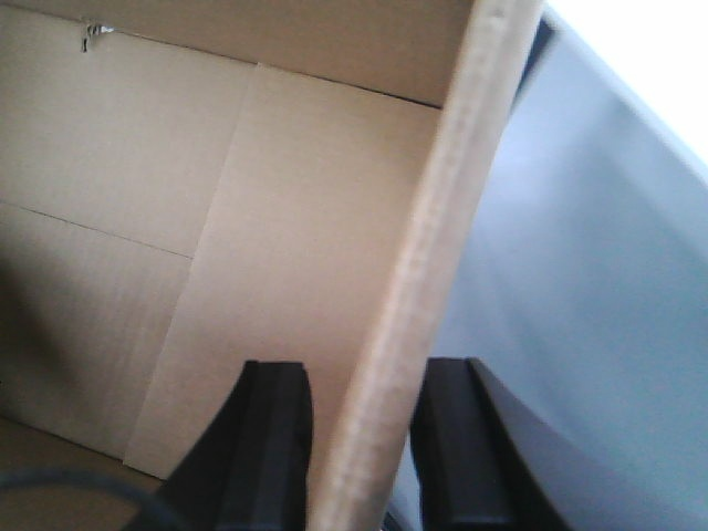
more remote of point <284, 414> and point <447, 45> - point <447, 45>
more remote of point <505, 45> and point <13, 364> - point <13, 364>
more remote of point <186, 29> and point <399, 353> - point <186, 29>
straight-line distance point <399, 353> to point <284, 414> - 2.3cm
